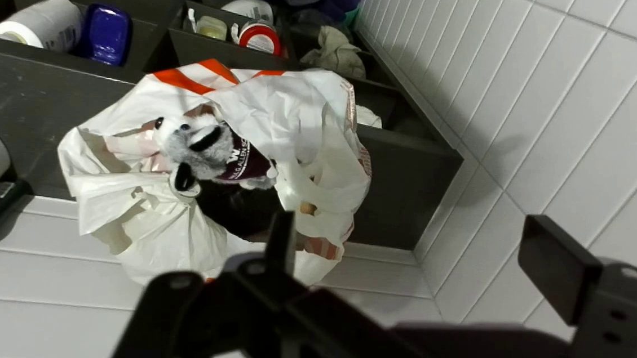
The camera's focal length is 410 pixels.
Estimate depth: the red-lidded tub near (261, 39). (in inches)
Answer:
Around 41.0in
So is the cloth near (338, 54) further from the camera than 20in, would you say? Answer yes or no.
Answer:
Yes
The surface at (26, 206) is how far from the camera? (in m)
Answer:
Around 0.596m
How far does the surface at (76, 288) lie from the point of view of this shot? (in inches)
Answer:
Around 20.3in
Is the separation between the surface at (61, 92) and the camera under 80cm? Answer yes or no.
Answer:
Yes
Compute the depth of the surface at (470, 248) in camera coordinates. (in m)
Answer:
Around 0.634m
